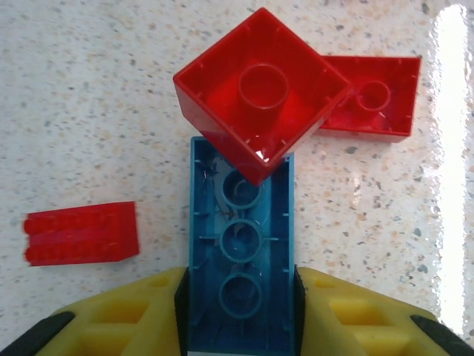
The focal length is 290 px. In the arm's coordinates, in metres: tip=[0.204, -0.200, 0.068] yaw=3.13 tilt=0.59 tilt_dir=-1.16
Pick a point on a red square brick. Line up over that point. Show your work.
Red square brick: pixel (261, 89)
Where the gripper would land: (242, 281)
Offset right in the picture ≈ 0.009 m
Offset up in the picture ≈ 0.058 m
Picture right, in the arm's axes = (cos(yaw), sin(yaw)) = (cos(3.13), sin(3.13)) = (-1.000, 0.012)
Picture up, in the arm's axes = (-sin(yaw), cos(yaw)) = (-0.012, -1.000)
Move = offset right × picture right + offset up × picture up = 0.009 × (-1.000, 0.012) + 0.058 × (-0.012, -1.000) = (-0.010, -0.058) m
New position = tip + move = (0.204, -0.200) + (-0.010, -0.058) = (0.194, -0.258) m
Distance to move = √((-0.010)² + (-0.058)²) = 0.059 m
Lined up to begin with (within 0.02 m)? 0.059 ≥ 0.02, so no
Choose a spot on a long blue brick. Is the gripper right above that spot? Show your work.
Long blue brick: pixel (241, 223)
Where the gripper would land: (242, 281)
Offset right in the picture ≈ -0.002 m
Offset up in the picture ≈ 0.018 m
Picture right, in the arm's axes = (cos(yaw), sin(yaw)) = (cos(3.13), sin(3.13)) = (-1.000, 0.012)
Picture up, in the arm's axes = (-sin(yaw), cos(yaw)) = (-0.012, -1.000)
Move = offset right × picture right + offset up × picture up = -0.002 × (-1.000, 0.012) + 0.018 × (-0.012, -1.000) = (0.002, -0.018) m
New position = tip + move = (0.204, -0.200) + (0.002, -0.018) = (0.206, -0.218) m
Distance to move = √(0.002² + (-0.018)²) = 0.018 m
Lined up (within 0.02 m)? 0.018 < 0.02, so yes
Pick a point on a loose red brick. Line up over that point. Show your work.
Loose red brick: pixel (82, 233)
Where the gripper would land: (242, 281)
Offset right in the picture ≈ -0.102 m
Offset up in the picture ≈ 0.007 m
Picture right, in the arm's axes = (cos(yaw), sin(yaw)) = (cos(3.13), sin(3.13)) = (-1.000, 0.012)
Picture up, in the arm's axes = (-sin(yaw), cos(yaw)) = (-0.012, -1.000)
Move = offset right × picture right + offset up × picture up = -0.102 × (-1.000, 0.012) + 0.007 × (-0.012, -1.000) = (0.102, -0.008) m
New position = tip + move = (0.204, -0.200) + (0.102, -0.008) = (0.306, -0.208) m
Distance to move = √(0.102² + (-0.008)²) = 0.102 m
Lined up to begin with (within 0.02 m)? 0.102 ≥ 0.02, so no
